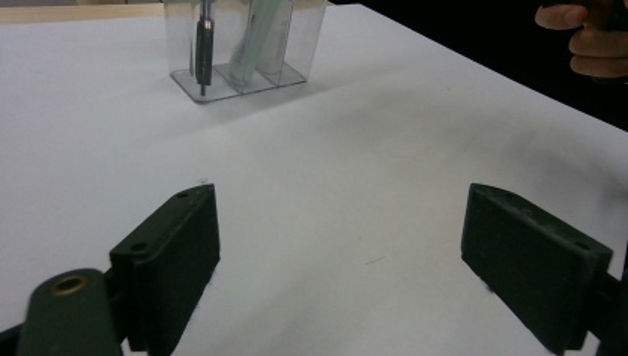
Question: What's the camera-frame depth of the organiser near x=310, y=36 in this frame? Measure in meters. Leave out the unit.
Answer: 0.309

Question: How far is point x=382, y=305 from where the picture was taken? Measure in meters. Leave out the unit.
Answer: 0.177

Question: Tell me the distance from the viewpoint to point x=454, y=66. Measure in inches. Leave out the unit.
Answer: 19.5

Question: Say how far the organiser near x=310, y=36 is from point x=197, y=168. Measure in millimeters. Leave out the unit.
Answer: 172

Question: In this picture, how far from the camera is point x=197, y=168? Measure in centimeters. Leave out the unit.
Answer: 22.1

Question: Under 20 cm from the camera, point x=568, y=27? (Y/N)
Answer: N.

